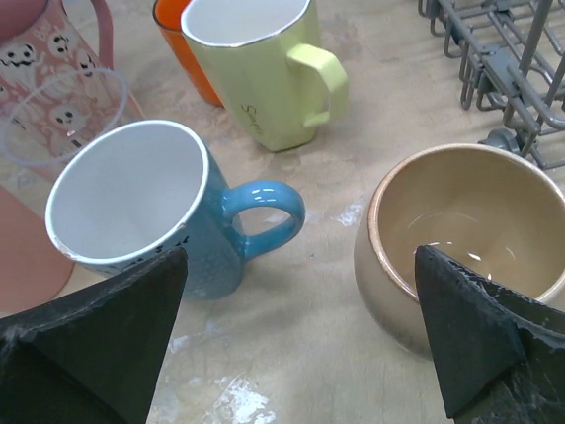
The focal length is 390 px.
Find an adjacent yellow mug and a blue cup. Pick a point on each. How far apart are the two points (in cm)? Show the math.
Adjacent yellow mug: at (264, 62), depth ~ 22.5 cm
Blue cup: at (143, 192), depth ~ 23.1 cm
Offset across the image ~ 10.6 cm
Depth offset = 23.1 - 22.5 = 0.6 cm
Distance = sqrt(offset across the image**2 + depth offset**2) = sqrt(10.6**2 + 0.6**2) = 10.6 cm
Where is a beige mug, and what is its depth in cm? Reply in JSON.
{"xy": [475, 202], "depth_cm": 20.5}
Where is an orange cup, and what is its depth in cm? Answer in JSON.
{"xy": [170, 4], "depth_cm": 31.6}
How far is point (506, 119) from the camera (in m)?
0.223
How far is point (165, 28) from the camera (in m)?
0.289
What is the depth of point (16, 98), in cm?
27.1
